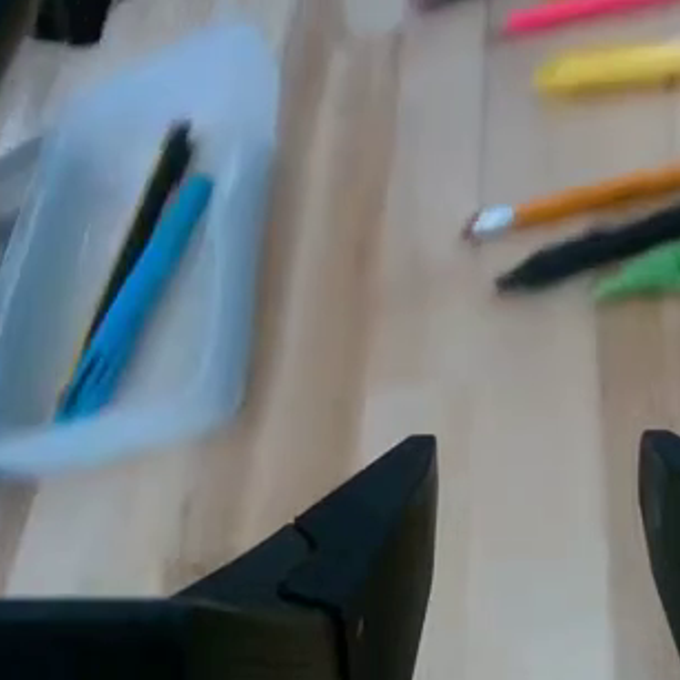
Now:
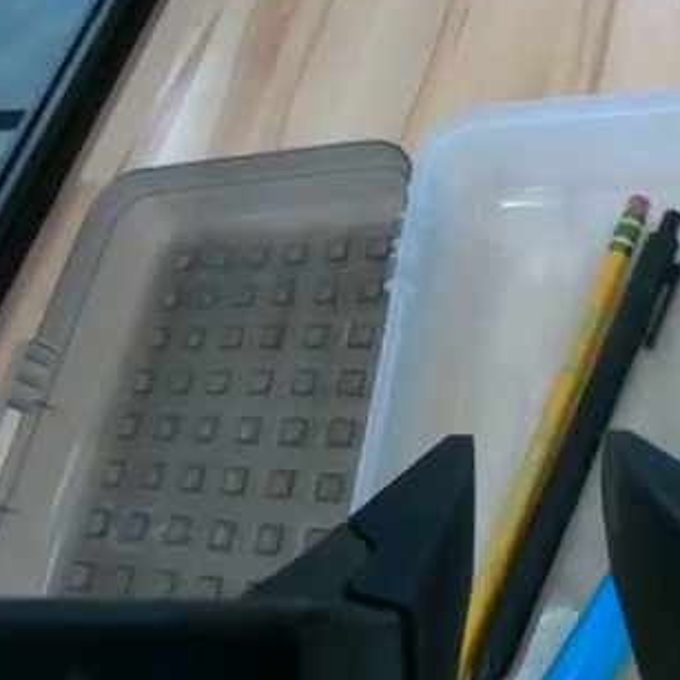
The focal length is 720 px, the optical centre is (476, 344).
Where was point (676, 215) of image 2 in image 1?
[187, 122]
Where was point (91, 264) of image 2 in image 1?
out of view
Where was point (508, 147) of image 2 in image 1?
[108, 114]
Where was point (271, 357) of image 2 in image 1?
hidden
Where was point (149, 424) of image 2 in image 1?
out of view
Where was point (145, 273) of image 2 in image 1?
out of view
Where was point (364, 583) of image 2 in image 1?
on the gripper
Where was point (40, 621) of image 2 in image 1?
on the gripper
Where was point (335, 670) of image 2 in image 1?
on the gripper
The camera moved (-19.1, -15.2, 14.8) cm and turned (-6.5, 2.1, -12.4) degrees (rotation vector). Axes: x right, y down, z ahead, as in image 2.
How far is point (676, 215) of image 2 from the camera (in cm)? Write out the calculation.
Match in image 1: (187, 122)
Lens distortion: small
Without the rotation = (187, 122) rotated by (6.5, -2.1, 12.4) degrees = (209, -39)
Disparity in x = 209 - 676 = -467 px
Pixels from centre = 209 - 476 = -267 px
Depth = (focal length × move right - pixels from centre × move ahead) / disparity = (720 × (-19.1) - (-267) × 14.8) / (-467) = (-13752 - (-3951.6)) / (-467) = -9800.4 / (-467) = 21.0 cm
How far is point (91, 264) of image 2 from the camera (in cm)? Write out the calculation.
Match in image 1: out of view, so can't triangulate
Estimated depth ≈ 26.3 cm
